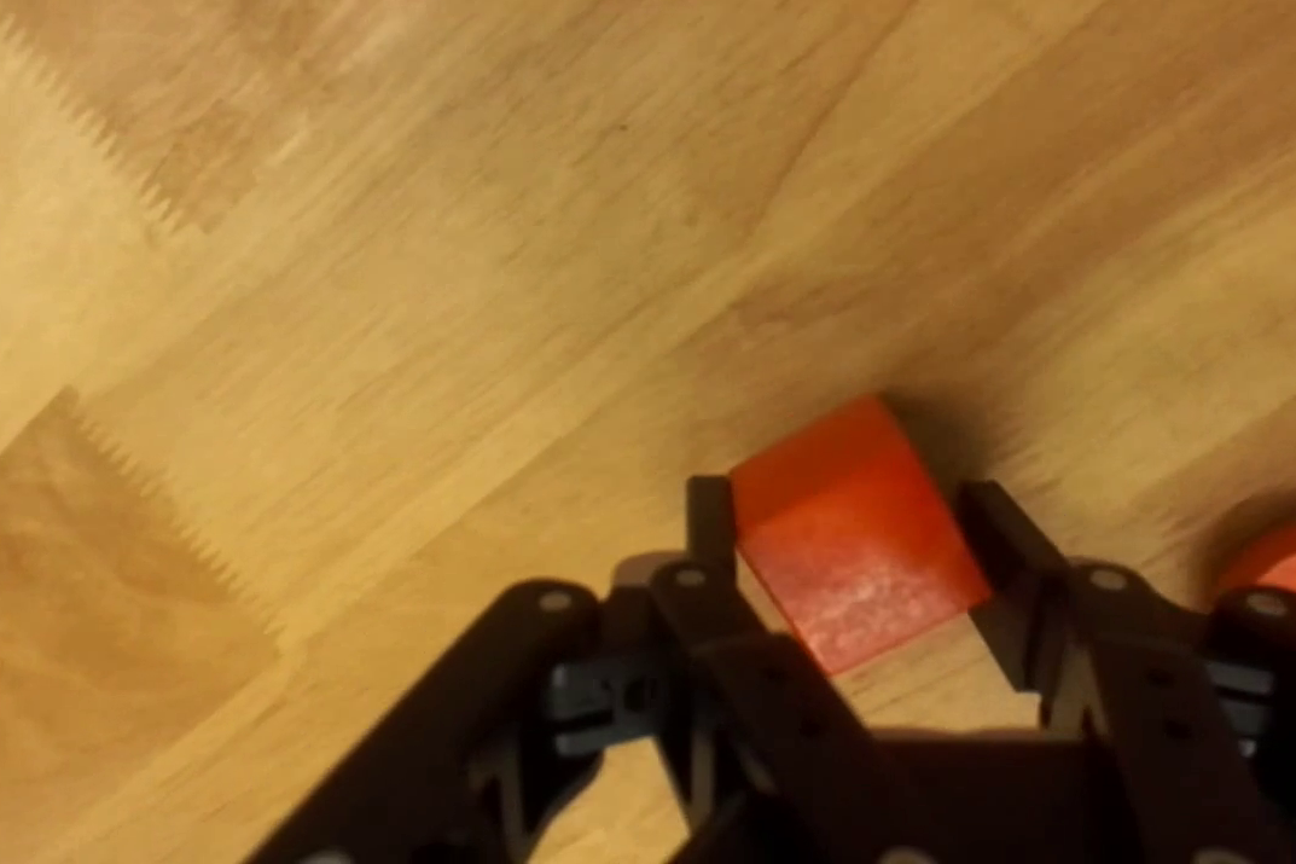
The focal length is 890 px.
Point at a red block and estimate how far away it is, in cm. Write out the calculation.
Position in the image: (854, 545)
Opposite edges: (792, 436), (906, 639)
Span in pixels = √((906 − 792)² + (639 − 436)²) = 233 px
Actual span ≈ 4.1 cm
Depth = focal length × actual span ÷ span in pixels = 890 × 4.1 ÷ 233 = 15.7 cm
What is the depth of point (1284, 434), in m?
0.161
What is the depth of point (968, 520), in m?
0.161
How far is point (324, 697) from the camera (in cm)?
21.0
